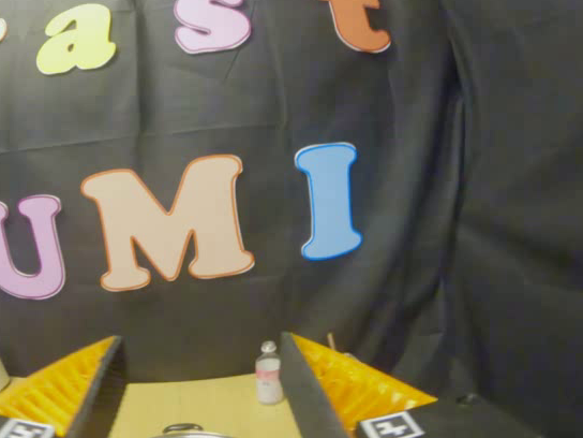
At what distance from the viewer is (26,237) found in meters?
0.636

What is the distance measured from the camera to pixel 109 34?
648 mm

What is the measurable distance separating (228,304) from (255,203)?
27.9 centimetres

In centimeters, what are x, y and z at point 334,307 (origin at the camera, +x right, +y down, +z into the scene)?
(12.1, 25.7, 86.5)

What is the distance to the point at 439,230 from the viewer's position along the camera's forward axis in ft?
2.927

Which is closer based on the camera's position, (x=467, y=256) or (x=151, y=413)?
(x=151, y=413)

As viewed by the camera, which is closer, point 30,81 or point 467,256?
point 30,81

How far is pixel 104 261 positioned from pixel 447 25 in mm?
1252

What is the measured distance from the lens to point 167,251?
2.412ft

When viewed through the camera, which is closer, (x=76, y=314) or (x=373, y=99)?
(x=76, y=314)

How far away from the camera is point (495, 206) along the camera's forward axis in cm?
76.4

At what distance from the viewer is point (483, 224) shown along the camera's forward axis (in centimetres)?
80.0

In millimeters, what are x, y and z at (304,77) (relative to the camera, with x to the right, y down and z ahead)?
(50, -389, 788)

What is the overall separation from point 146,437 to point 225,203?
0.623 metres

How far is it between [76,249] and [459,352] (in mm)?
1069

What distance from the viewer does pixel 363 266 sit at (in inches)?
34.18

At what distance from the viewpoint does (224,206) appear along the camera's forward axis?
0.759 metres

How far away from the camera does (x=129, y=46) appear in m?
0.662

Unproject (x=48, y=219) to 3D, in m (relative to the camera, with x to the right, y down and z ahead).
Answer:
(-0.547, 0.009, 0.642)

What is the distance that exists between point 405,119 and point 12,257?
3.572ft

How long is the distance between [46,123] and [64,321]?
1.848 feet
